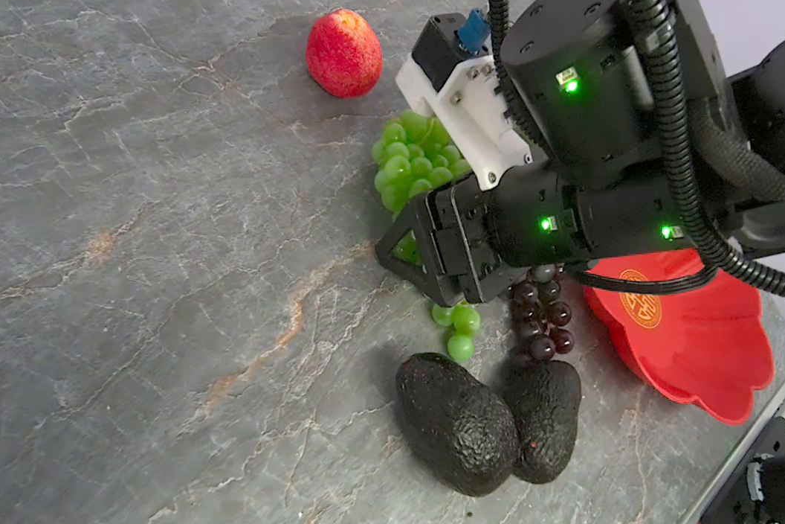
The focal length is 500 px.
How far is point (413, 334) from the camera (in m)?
0.36
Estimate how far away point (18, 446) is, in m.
0.23
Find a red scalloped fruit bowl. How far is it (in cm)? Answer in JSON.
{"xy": [690, 342], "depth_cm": 50.6}
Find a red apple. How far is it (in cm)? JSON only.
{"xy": [343, 47], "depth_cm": 36.4}
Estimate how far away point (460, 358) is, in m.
0.37
